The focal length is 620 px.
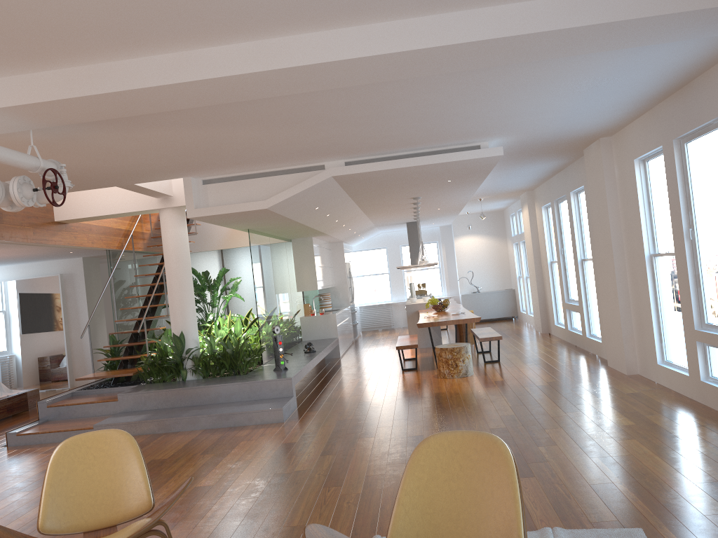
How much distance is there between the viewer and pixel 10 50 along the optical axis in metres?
3.23

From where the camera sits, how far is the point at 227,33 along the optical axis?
3.31m

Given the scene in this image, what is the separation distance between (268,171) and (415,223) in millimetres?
7318

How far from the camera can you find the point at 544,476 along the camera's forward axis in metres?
4.07

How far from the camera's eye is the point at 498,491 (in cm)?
241

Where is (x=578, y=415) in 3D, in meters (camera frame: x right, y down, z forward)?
(1.94, 1.30, 5.50)

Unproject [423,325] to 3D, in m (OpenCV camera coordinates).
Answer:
(0.89, 0.78, 8.61)

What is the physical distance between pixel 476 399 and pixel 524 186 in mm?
5474

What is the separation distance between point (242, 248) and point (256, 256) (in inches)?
138

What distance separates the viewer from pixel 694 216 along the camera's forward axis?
537 cm

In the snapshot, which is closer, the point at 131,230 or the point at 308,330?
the point at 131,230

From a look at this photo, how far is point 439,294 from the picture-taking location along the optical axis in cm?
1643

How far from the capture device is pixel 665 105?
5543mm

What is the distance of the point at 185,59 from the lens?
3492 millimetres

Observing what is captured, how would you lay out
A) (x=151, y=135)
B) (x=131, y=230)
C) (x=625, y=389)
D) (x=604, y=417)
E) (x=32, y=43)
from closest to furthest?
(x=32, y=43), (x=151, y=135), (x=604, y=417), (x=625, y=389), (x=131, y=230)

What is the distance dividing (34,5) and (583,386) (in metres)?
6.02

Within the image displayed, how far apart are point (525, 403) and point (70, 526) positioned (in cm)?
434

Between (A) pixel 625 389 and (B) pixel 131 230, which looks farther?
(B) pixel 131 230

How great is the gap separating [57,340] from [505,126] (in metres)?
9.12

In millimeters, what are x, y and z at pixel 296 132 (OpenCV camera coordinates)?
(-526, -1156, 5271)

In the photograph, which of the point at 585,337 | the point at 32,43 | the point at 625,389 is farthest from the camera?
the point at 585,337

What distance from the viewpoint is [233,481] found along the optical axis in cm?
468

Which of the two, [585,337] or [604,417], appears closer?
[604,417]
